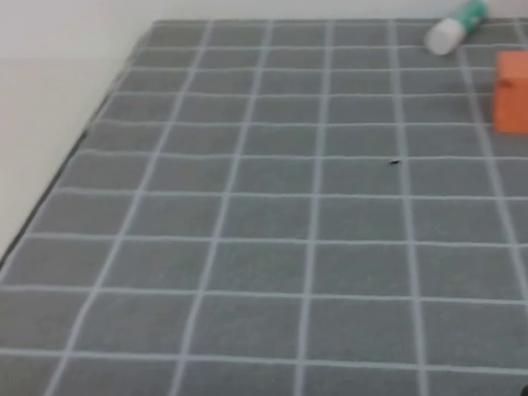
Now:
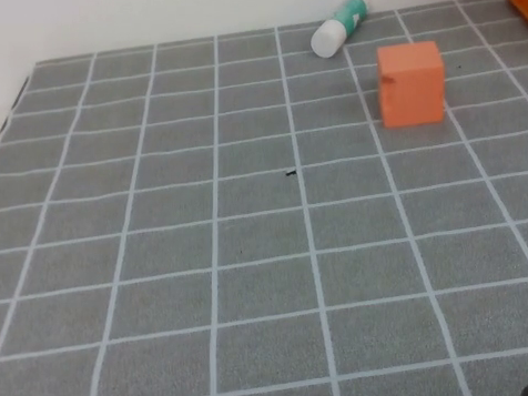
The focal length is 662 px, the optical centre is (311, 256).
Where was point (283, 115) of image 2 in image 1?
[391, 105]
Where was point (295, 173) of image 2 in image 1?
[399, 163]
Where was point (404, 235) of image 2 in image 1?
[506, 241]
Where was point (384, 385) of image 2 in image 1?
[473, 382]
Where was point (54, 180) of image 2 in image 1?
[165, 134]
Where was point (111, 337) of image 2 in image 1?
[207, 288]
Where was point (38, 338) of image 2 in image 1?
[137, 278]
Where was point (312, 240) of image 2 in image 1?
[411, 230]
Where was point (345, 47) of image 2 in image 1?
[461, 47]
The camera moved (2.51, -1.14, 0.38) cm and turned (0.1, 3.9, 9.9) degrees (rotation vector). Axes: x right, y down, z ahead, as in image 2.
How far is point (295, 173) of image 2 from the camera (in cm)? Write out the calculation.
Match in image 1: (399, 163)
Lens distortion: small
Without the rotation = (399, 163) rotated by (-0.1, -3.9, -9.9) degrees = (337, 155)
Parallax in x = 337 - 295 = 42 px
Pixels from centre = 337 - 311 = 26 px
Depth = (focal length * move right - pixels from centre * move ahead) / parallax = (662 * 2.51 - 26 * 0.38) / 42 = (1661.62 - 9.88) / 42 = 1651.74 / 42 = 39.3 cm
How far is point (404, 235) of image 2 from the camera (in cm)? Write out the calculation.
Match in image 1: (506, 241)
Lens distortion: small
Without the rotation = (506, 241) rotated by (-0.1, -3.9, -9.9) degrees = (453, 214)
Parallax in x = 453 - 404 = 49 px
Pixels from centre = 453 - 311 = 142 px
Depth = (focal length * move right - pixels from centre * move ahead) / parallax = (662 * 2.51 - 142 * 0.38) / 49 = (1661.62 - 53.96) / 49 = 1607.66 / 49 = 32.8 cm
